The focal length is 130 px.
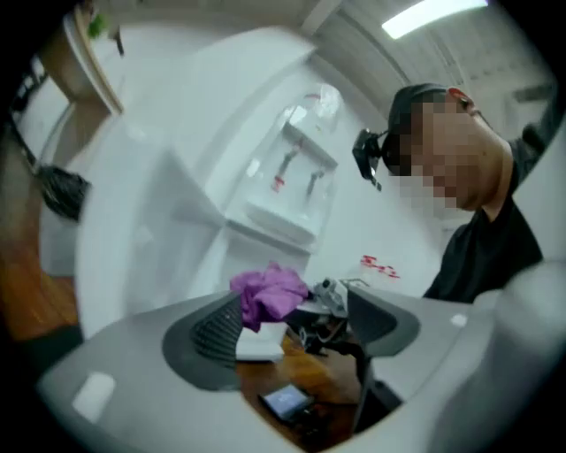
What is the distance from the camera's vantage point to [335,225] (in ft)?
3.145

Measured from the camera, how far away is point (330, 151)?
1.431 feet

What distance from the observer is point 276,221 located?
0.310 meters

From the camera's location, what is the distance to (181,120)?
0.369 meters

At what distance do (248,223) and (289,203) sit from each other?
14.7 cm

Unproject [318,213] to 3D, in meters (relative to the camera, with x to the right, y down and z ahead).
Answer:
(0.104, -0.037, 0.433)

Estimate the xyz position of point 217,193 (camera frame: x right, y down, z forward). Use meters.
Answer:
(-0.321, -0.147, 0.572)

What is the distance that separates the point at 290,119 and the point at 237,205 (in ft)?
1.069

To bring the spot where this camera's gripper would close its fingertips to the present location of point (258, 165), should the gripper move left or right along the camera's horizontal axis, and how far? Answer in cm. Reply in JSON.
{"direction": "left", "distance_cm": 8.2}

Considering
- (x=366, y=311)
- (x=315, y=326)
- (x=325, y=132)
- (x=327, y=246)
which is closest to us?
(x=366, y=311)

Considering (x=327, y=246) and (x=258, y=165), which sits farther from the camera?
(x=327, y=246)

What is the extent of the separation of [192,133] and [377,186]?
1.644 metres

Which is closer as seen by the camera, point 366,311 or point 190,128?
point 366,311

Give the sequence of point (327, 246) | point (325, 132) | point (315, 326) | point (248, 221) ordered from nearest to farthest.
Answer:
point (315, 326) < point (248, 221) < point (325, 132) < point (327, 246)

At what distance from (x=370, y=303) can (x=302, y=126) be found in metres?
0.489

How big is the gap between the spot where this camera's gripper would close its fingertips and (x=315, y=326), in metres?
0.133

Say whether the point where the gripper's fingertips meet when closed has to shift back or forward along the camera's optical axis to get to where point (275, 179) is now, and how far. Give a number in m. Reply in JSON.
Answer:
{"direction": "forward", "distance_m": 0.267}

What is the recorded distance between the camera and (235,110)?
18.39 inches

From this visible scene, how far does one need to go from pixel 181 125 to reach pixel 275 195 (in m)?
0.492

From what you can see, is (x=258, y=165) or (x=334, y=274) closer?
(x=258, y=165)

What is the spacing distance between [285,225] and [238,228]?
0.388 ft

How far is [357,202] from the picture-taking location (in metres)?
1.096

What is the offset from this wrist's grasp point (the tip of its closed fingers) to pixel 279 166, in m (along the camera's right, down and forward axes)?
(-0.032, -0.227, 0.271)

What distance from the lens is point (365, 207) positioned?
45.31 inches

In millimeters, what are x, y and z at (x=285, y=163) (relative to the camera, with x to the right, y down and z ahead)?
(-6, -190, 390)

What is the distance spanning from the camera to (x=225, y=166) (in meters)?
0.585

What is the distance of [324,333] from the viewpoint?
17.6 cm
